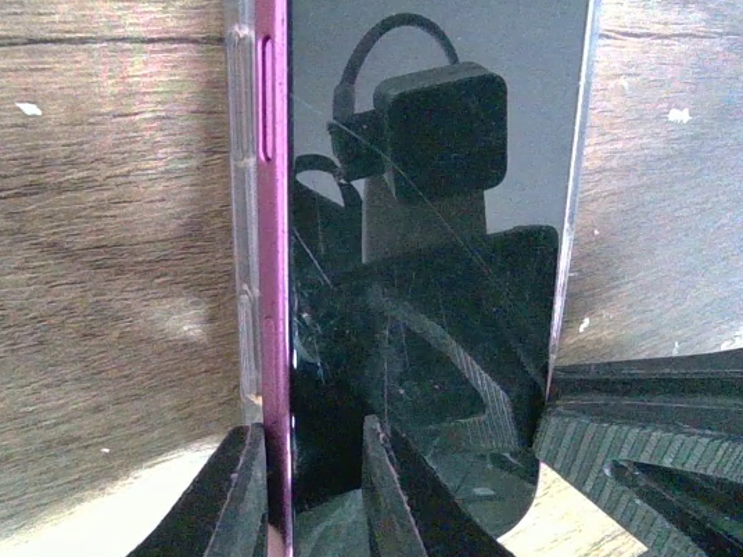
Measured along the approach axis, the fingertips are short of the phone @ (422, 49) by 0.03 metres.
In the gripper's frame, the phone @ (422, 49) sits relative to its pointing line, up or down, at 0.06 metres up.
